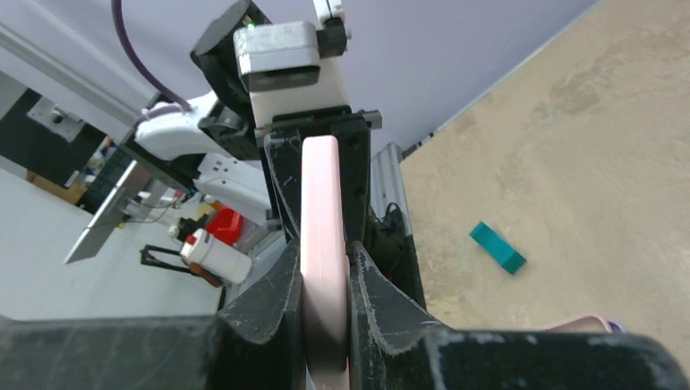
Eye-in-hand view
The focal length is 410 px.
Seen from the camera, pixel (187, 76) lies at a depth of 81 centimetres.
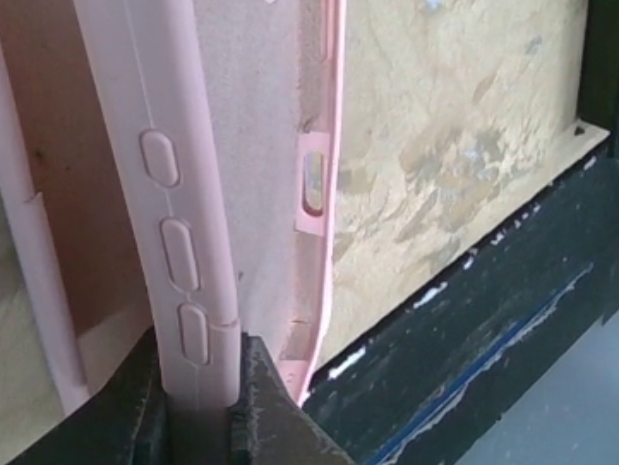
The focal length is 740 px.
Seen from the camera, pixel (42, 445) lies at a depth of 9 centimetres.
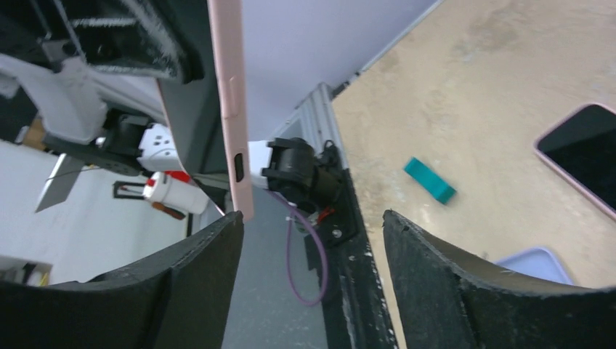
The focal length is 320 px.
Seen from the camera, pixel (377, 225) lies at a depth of 49 centimetres.
